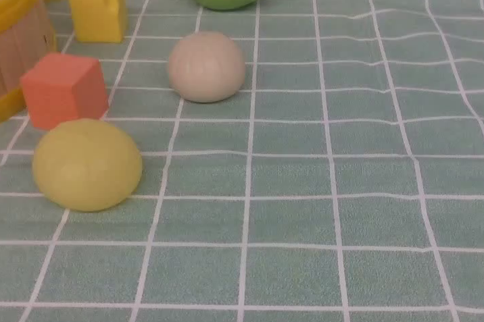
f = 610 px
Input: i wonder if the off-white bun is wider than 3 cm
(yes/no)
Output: Yes.
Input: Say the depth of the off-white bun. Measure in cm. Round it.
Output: Roughly 40 cm.
